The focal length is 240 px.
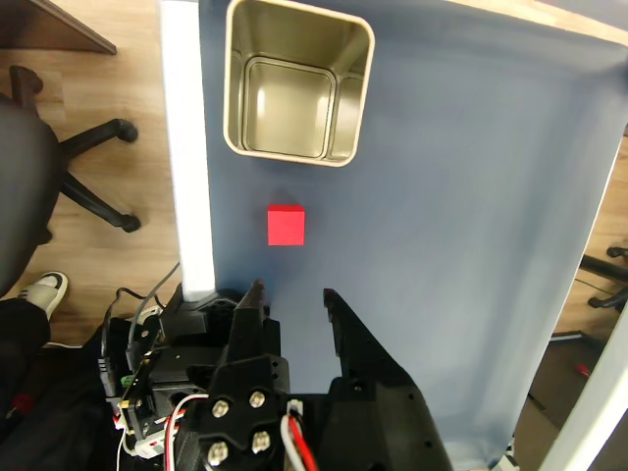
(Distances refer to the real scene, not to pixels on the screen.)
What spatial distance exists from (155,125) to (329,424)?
0.881m

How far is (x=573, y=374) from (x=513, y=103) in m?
1.631

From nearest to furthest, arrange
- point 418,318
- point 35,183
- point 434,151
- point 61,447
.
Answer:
point 434,151 < point 418,318 < point 35,183 < point 61,447

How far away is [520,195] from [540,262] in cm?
9.8

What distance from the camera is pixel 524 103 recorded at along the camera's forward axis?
0.239 m

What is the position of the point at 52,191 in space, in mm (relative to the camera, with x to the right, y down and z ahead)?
(-486, -83, 456)

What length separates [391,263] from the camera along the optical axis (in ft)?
0.900

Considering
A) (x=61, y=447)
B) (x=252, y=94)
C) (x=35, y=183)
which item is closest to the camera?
(x=252, y=94)

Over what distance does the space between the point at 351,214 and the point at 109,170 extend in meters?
0.834

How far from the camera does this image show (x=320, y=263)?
263 mm

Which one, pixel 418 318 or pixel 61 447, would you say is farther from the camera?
pixel 61 447

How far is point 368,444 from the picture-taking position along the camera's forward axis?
0.224ft

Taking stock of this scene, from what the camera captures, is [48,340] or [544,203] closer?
[544,203]

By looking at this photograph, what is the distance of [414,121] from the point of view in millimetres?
232

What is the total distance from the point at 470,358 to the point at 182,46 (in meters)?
0.473

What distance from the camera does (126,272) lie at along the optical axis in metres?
0.829

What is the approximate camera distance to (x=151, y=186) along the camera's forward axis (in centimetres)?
76.3

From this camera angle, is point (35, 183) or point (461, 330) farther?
point (35, 183)

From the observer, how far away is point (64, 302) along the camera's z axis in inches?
33.20

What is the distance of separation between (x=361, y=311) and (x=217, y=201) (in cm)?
20.2

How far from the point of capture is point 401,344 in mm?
310

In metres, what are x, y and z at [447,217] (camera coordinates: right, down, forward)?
(0.155, -0.020, 0.266)

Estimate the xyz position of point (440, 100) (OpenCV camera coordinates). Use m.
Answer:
(0.126, -0.128, 0.229)
